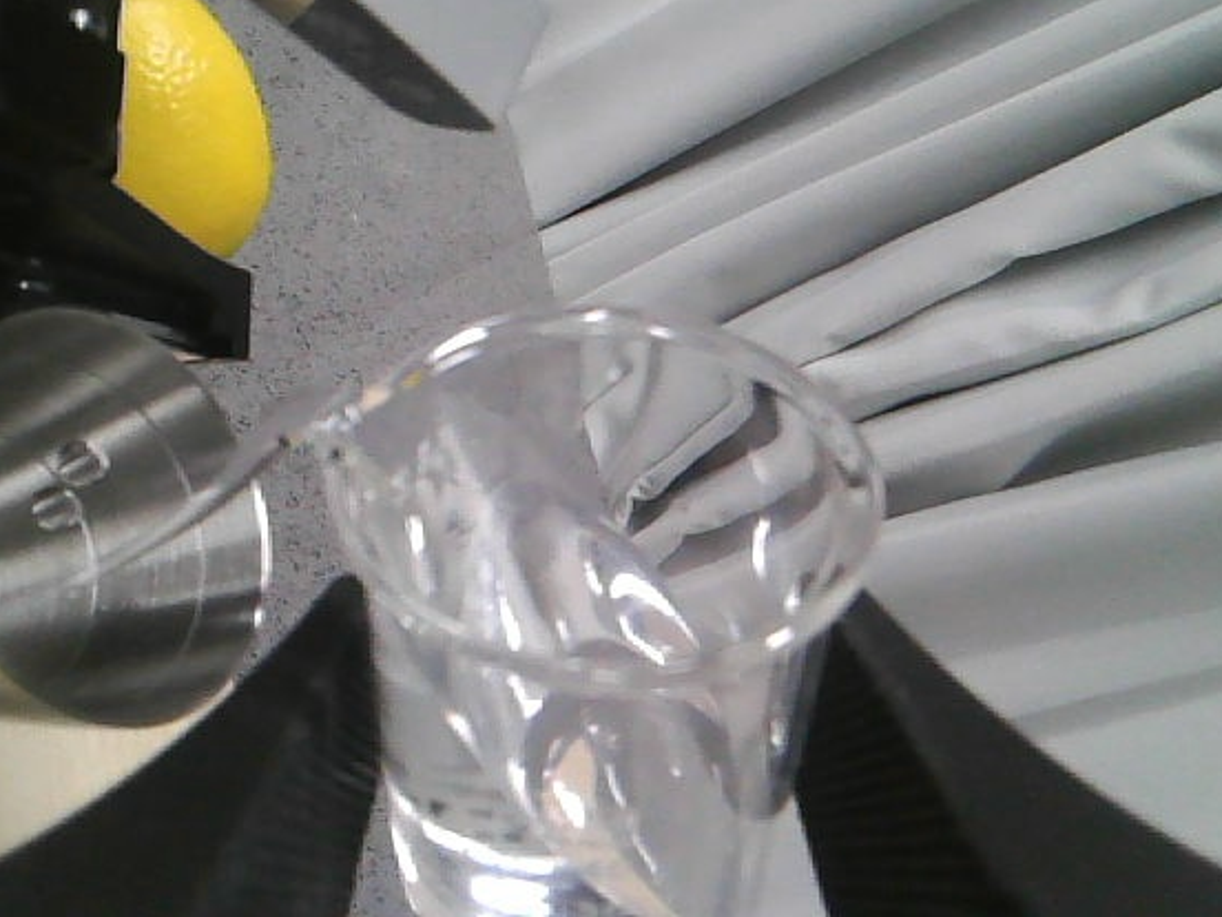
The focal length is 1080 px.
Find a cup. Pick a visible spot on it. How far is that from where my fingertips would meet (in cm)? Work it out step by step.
Where the fingertips would meet: pixel (611, 656), depth ≈ 11.7 cm
Cup: pixel (609, 512), depth ≈ 12.3 cm
Forward = object depth - fingertip depth = 12.3 - 11.7 = 0.6 cm
Right of the fingertips ≈ 0.0 cm
Down from the fingertips ≈ -1.5 cm
Straight-line distance = √(forward² + right² + down²) = √(0.6² + 0.0² + (-1.5)²) = 1.6 cm
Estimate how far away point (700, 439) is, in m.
0.12
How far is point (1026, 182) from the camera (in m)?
0.55
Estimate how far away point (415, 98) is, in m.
0.16
